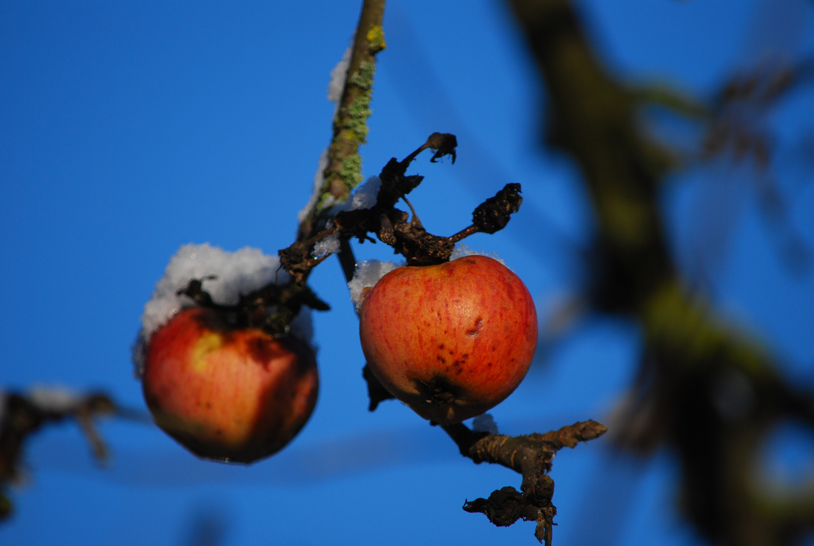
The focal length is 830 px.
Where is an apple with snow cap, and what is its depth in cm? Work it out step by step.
Location: (223, 362)
Edge pixels: (182, 248), (259, 458)
Size in pixels = √((259 - 182)² + (458 - 248)²) = 224 px
True size ≈ 8.0 cm
Distance from the camera = focal length · true size / size in pixels = 830 · 8.0 / 224 = 29.6 cm
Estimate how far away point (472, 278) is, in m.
0.24
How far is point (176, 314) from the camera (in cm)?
31.3
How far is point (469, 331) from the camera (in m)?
0.23
